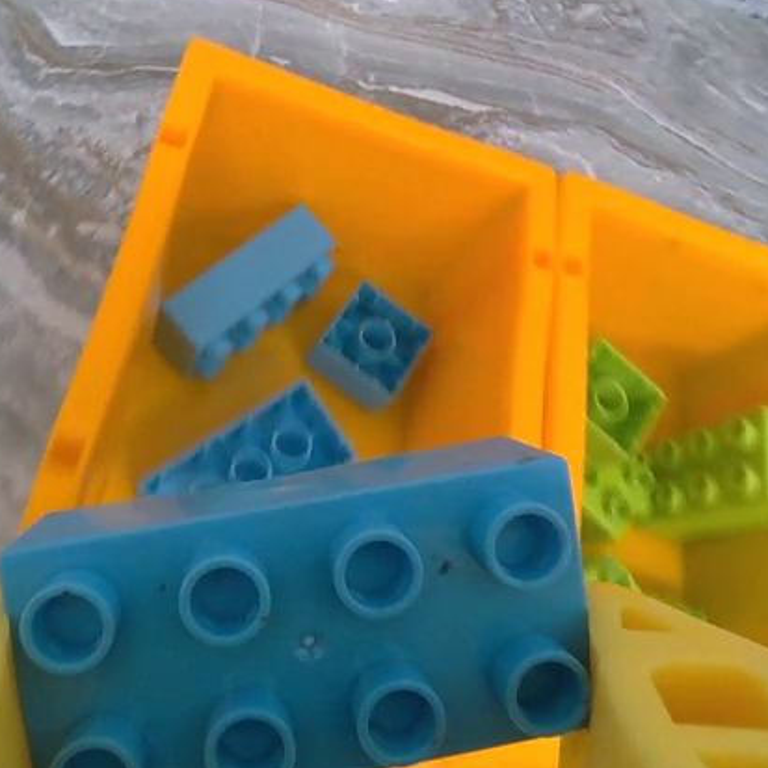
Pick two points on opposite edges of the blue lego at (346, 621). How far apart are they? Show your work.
True span ~ 5.8 cm
Endpoints: (17, 678), (584, 581)
Apparent span = sqrt((584 - 17)**2 + (678 - 581)**2) = 575 px
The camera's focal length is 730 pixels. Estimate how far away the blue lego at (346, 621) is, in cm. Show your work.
Depth = focal length * true span / apparent span = 730 * 5.8 / 575 = 7.4 cm
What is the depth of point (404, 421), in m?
0.264
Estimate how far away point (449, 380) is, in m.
0.239
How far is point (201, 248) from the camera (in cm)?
26.7
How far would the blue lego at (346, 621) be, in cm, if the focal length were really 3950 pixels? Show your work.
Depth = focal length * true span / apparent span = 3950 * 5.8 / 575 = 39.8 cm
